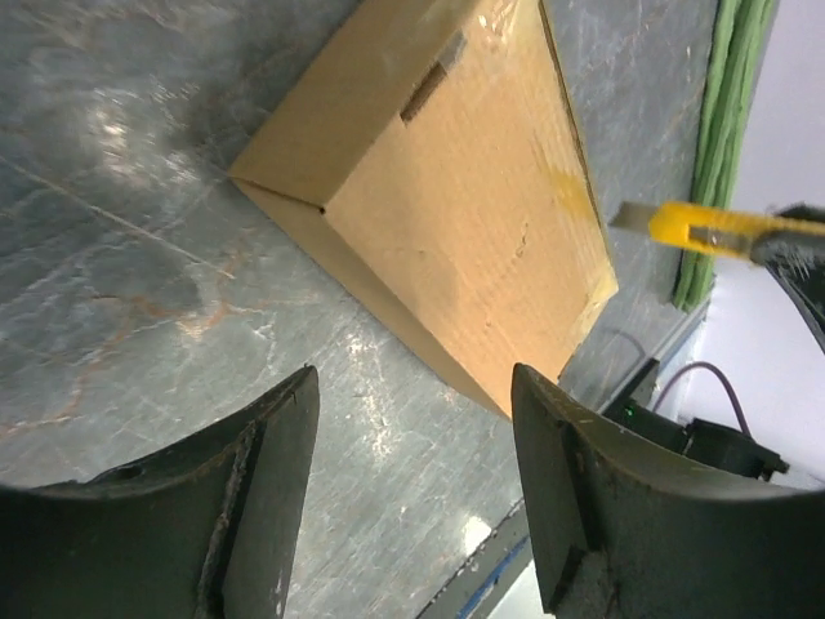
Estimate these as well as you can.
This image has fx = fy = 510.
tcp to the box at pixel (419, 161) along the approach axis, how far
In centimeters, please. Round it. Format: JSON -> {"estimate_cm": 3}
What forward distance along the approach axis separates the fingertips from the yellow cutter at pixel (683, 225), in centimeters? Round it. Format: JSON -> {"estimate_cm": 9}
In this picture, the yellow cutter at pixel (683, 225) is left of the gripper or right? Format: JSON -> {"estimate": "right"}
